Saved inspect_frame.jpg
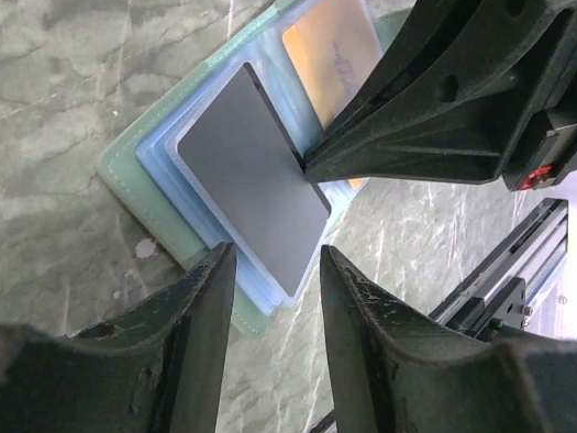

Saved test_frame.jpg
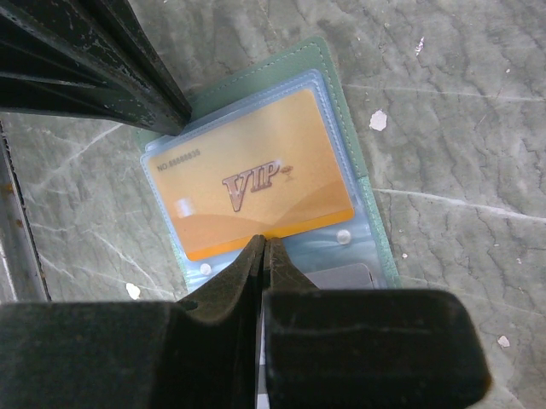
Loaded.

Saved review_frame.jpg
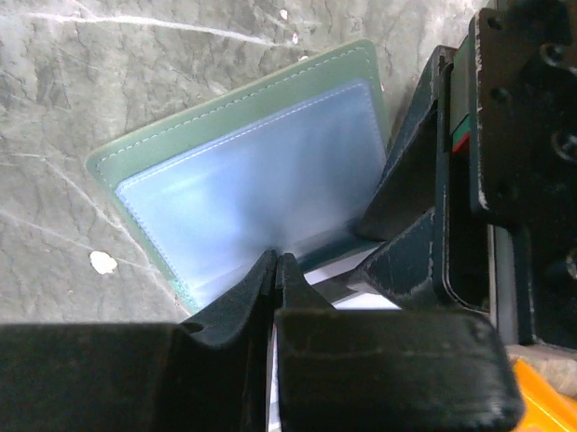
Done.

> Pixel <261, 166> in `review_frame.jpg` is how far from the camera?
13.7 cm
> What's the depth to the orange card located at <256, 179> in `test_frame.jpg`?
14.4 cm
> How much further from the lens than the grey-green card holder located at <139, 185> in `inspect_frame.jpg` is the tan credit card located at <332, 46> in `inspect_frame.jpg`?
5.0 cm
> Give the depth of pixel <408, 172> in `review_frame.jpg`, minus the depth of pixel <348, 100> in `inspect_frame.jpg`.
-9.1 cm
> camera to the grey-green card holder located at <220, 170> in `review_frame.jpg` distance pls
13.5 cm
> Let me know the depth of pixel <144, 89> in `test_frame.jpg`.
12.0 cm
